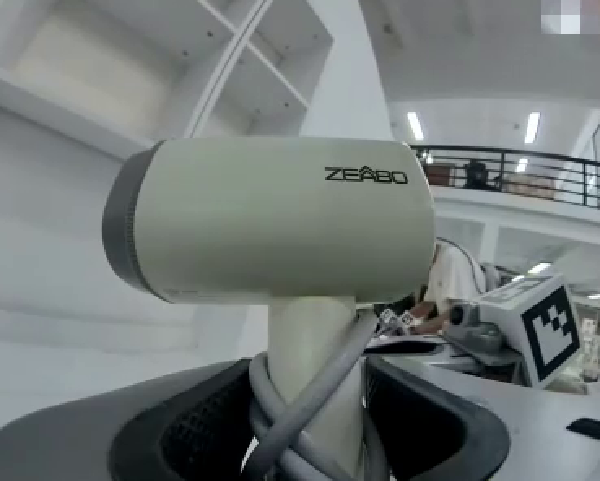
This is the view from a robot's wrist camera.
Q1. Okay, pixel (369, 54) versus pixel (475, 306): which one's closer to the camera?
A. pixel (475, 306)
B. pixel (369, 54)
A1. A. pixel (475, 306)

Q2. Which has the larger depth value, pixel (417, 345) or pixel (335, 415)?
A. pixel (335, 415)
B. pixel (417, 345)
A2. B. pixel (417, 345)

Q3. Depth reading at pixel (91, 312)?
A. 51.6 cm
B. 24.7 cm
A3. A. 51.6 cm

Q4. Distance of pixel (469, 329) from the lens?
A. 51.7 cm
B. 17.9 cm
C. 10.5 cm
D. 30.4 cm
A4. B. 17.9 cm

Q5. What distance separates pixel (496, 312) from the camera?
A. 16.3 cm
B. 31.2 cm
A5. A. 16.3 cm

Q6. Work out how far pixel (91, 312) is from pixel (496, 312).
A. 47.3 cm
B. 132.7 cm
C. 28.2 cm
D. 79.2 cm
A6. D. 79.2 cm

